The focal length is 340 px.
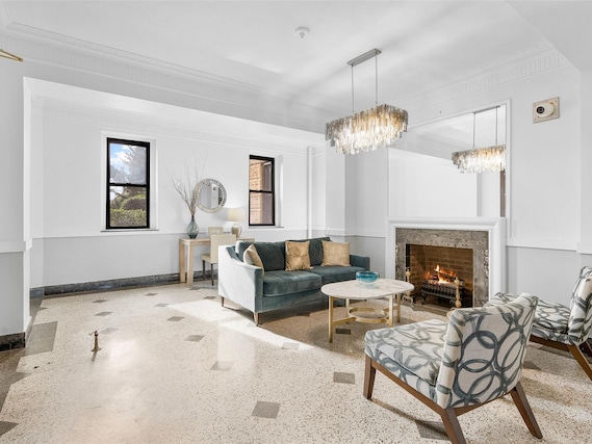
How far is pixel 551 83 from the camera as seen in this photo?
3317 mm

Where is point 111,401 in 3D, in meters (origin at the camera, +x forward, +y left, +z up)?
(2.04, 1.14, -1.11)

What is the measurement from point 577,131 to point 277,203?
4.92 metres

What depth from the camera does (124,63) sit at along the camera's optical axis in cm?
346

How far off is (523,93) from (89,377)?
4621 millimetres

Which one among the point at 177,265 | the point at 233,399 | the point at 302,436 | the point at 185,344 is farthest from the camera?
the point at 177,265

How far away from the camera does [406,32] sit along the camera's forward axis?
302cm

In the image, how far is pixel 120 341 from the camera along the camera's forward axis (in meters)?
3.03

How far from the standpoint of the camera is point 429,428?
1.85 m

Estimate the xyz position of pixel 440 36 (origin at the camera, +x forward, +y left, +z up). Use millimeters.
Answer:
(3092, -1297, 1666)

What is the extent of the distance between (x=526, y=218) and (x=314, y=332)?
2.41 metres

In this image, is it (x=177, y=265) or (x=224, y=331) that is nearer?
(x=224, y=331)

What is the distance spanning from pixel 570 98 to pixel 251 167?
16.5ft

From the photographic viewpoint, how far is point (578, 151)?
3.12m

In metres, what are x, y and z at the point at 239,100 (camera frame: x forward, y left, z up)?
(4.26, 0.72, 1.54)

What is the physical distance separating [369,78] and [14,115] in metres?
3.59

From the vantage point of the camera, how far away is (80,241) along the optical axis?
4877mm

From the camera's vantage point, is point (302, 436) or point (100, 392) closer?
point (302, 436)

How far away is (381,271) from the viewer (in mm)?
5046

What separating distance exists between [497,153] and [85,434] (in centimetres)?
423

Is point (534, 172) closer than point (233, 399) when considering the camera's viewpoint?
No

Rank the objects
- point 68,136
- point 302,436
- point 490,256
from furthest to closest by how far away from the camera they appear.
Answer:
1. point 68,136
2. point 490,256
3. point 302,436

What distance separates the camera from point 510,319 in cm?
157
